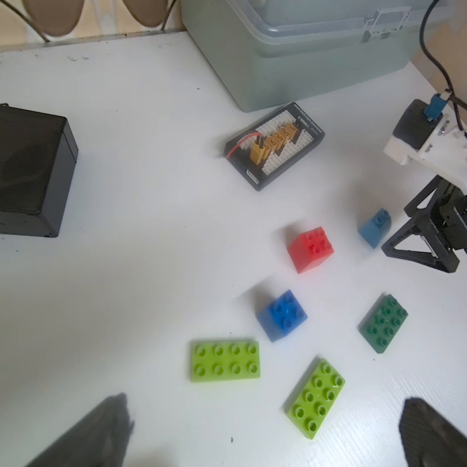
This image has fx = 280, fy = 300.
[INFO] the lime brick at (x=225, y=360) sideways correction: Left: 3.6cm.
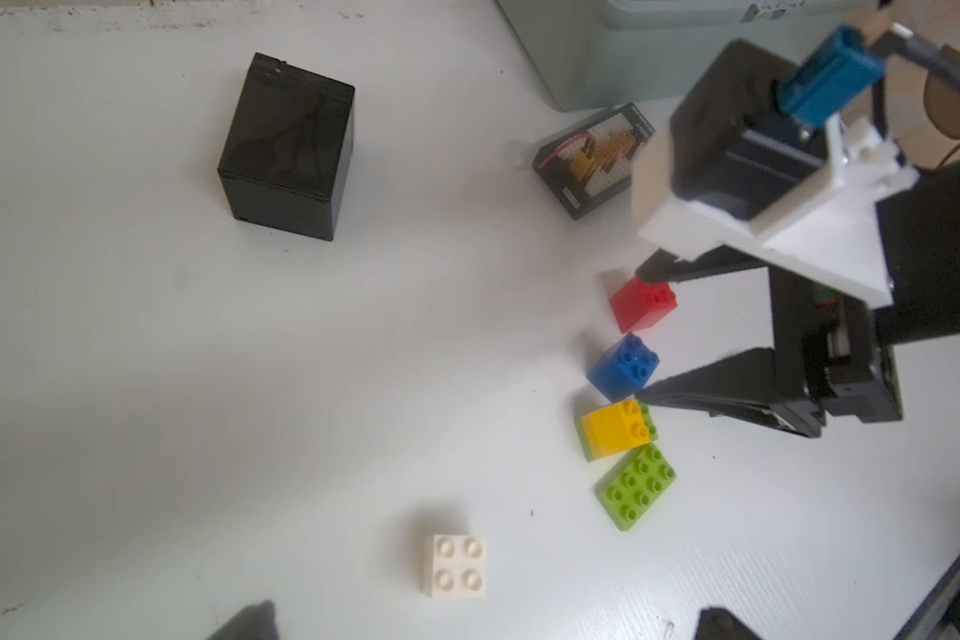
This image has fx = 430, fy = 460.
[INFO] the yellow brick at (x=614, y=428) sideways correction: Right: 9.1cm.
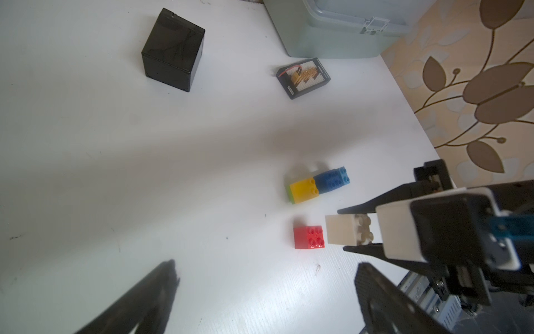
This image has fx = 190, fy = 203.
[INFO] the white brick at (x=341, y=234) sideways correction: Right: 8.6cm.
